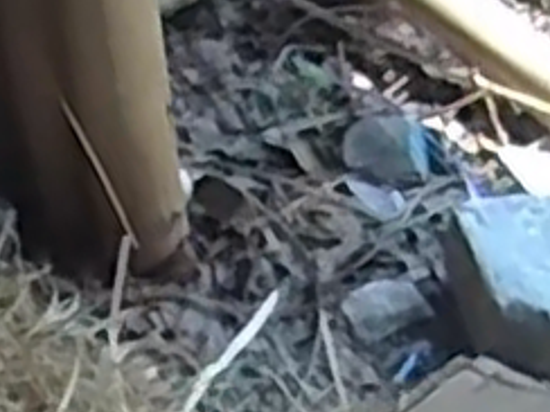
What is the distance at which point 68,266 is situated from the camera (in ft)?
4.484

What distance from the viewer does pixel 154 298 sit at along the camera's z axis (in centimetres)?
129.9

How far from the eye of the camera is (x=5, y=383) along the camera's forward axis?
1.050 m

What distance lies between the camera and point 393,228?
4.607 ft

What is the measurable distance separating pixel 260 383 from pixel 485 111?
1.529 feet

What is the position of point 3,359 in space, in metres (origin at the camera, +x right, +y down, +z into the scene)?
(-0.215, 0.121, 1.080)

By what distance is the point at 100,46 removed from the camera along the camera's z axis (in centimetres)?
120.7

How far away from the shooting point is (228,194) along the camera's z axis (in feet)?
4.629

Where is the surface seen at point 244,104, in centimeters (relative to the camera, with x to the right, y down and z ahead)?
(-3.5, -11.2, 155.8)

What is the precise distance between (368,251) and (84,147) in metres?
0.312

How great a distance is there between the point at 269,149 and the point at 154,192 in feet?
0.803

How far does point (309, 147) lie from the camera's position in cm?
150.0

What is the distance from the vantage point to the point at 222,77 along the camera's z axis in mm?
1606

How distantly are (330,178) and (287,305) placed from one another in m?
0.193

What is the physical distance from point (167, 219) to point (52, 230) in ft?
0.435

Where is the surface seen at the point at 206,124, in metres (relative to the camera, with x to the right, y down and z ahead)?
(-0.077, -0.089, 1.540)

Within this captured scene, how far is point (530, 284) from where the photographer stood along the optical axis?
1219mm
